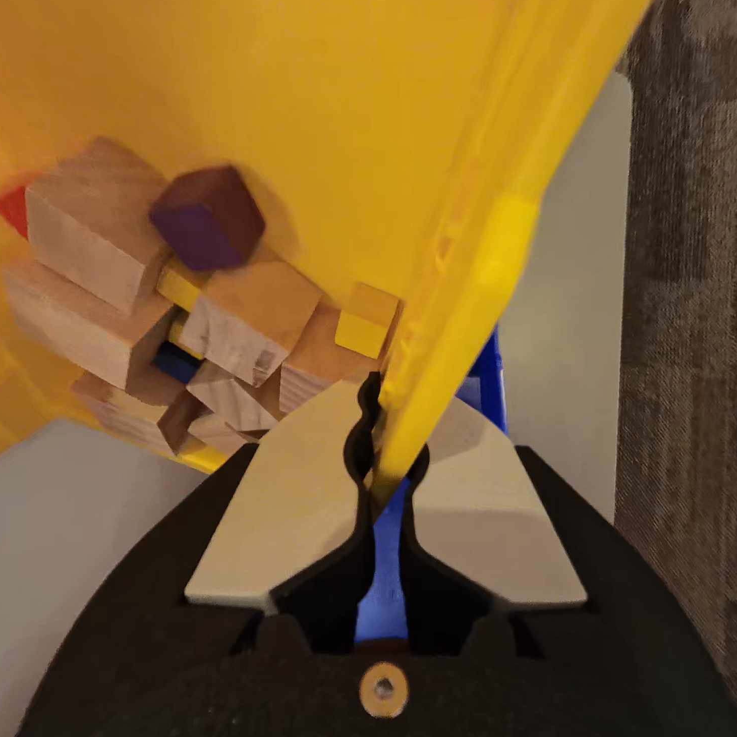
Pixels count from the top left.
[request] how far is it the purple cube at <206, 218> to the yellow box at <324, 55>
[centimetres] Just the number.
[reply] 6.0
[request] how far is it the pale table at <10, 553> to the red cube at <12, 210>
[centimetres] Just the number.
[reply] 49.7
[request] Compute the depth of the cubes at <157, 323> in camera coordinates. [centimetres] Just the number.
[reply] 17.2
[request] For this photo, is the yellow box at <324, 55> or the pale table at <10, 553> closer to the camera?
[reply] yellow box
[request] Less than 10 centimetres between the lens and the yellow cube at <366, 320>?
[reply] no
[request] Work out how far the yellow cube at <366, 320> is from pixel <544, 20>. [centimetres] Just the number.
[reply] 10.6
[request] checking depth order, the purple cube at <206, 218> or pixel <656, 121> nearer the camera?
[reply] purple cube at <206, 218>
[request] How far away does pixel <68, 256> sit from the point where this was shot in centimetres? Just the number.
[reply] 15.7
